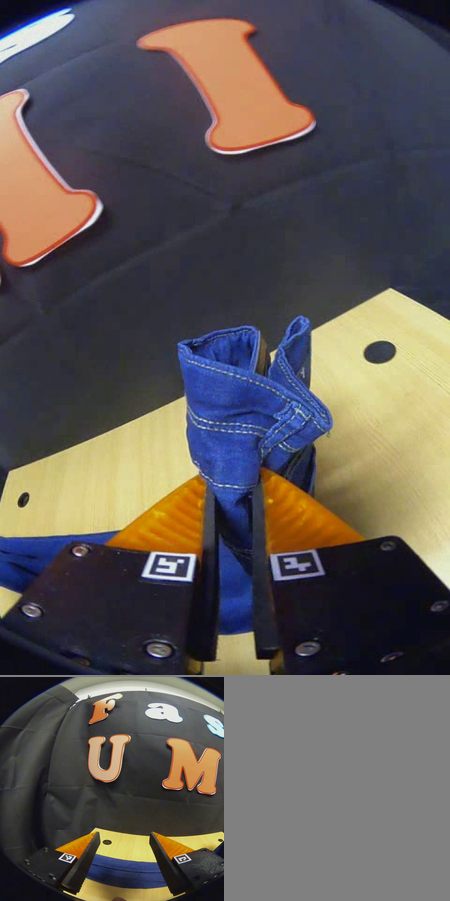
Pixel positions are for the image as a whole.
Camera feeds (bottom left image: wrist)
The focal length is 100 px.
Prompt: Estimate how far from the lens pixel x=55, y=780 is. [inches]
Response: Estimated at 23.5 in.

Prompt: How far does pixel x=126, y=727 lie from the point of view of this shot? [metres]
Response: 0.435 m, roughly.

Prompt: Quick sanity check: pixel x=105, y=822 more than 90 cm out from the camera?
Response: no

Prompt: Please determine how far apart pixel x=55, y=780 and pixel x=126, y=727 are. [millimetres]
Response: Looks like 572 mm.

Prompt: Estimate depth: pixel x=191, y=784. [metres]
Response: It's roughly 0.388 m from the lens.

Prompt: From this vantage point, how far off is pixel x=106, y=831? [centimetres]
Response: Its depth is about 66.7 cm.

